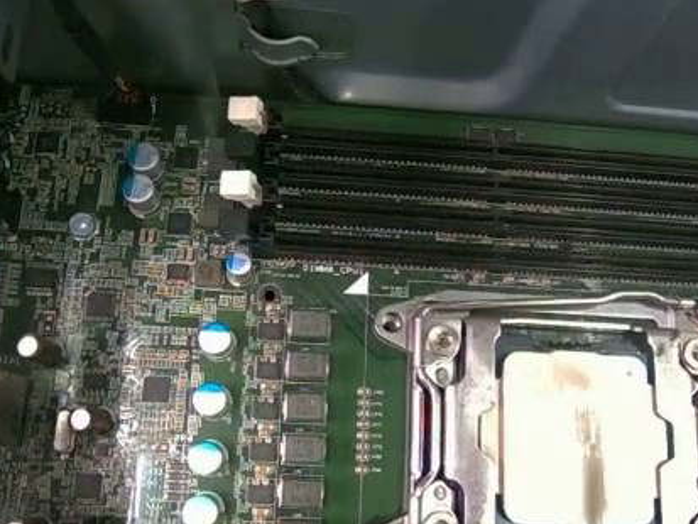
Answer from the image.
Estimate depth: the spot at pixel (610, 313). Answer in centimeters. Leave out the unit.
18.1

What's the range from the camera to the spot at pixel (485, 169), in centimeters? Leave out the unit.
19.2

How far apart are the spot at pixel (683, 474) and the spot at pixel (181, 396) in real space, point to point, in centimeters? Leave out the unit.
13.1

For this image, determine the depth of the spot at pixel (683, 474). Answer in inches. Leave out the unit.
6.6

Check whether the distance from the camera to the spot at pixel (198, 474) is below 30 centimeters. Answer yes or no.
yes

